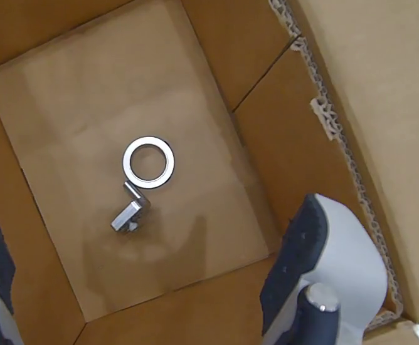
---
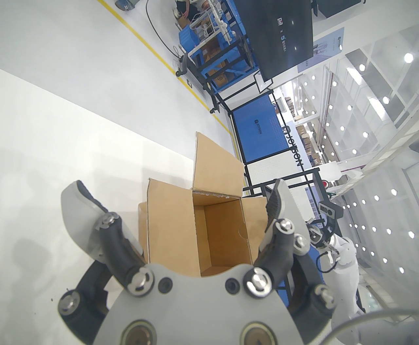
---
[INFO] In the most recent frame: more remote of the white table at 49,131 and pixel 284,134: pixel 284,134
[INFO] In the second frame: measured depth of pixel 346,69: 332.5 cm
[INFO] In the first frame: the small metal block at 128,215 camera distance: 26.6 cm
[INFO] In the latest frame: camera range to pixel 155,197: 20.4 cm
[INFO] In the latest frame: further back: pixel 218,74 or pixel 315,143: pixel 315,143
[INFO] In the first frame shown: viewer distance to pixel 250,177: 30.8 cm
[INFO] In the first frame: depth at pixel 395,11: 15.1 cm
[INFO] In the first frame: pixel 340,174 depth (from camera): 17.0 cm
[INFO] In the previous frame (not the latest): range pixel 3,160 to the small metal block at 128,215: 13.2 cm
